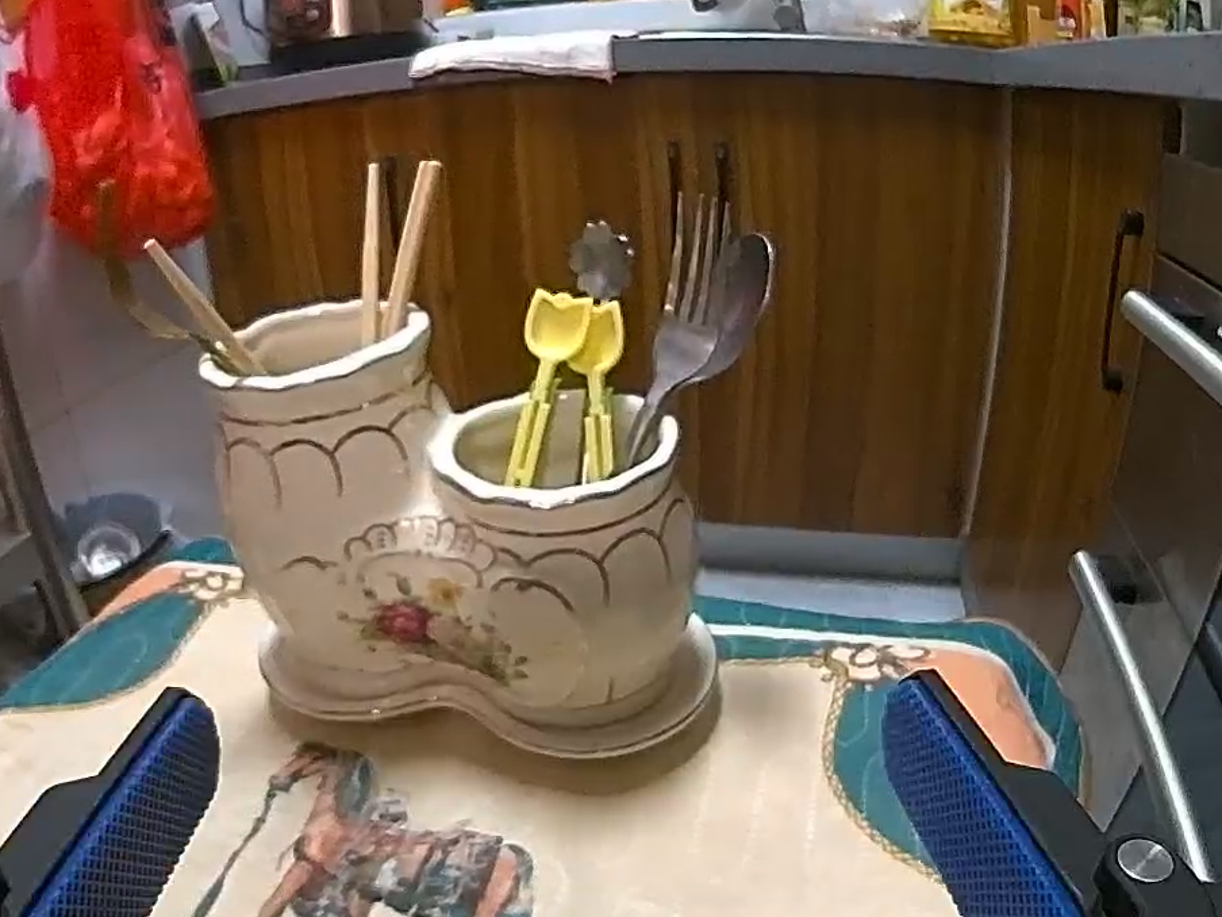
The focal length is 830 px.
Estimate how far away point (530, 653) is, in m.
0.26
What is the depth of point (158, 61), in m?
0.93
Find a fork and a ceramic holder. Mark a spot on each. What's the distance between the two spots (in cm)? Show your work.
Fork: pixel (684, 342), depth: about 27.4 cm
Ceramic holder: pixel (414, 580), depth: about 27.2 cm
Difference across the image: about 12.0 cm
Depth difference = 27.4 - 27.2 = 0.2 cm
Total distance = sqrt(difference across the image^2 + depth difference^2) = sqrt(12.0^2 + 0.2^2) = 12.0 cm
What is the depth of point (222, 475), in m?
0.28
